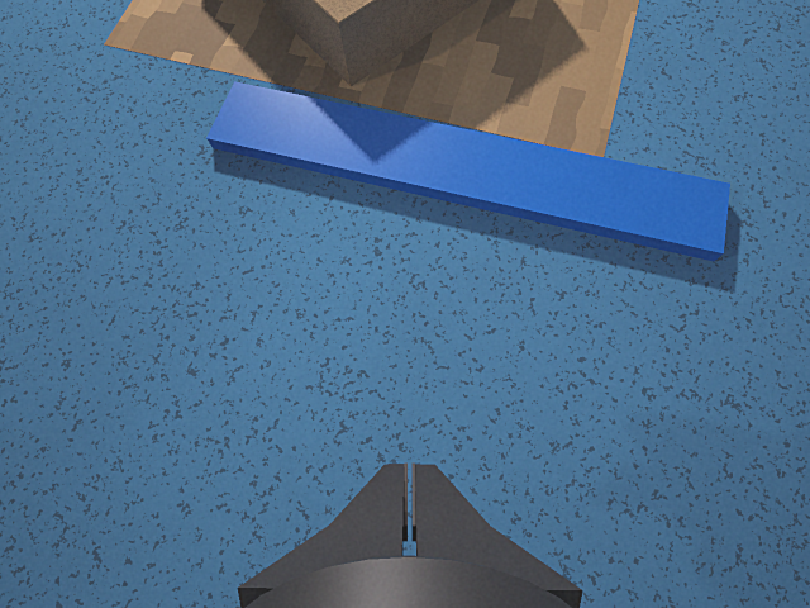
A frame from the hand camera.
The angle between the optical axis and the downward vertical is 21 deg.
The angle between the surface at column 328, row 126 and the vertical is 90 deg.
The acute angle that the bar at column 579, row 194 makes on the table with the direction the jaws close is 16 deg.
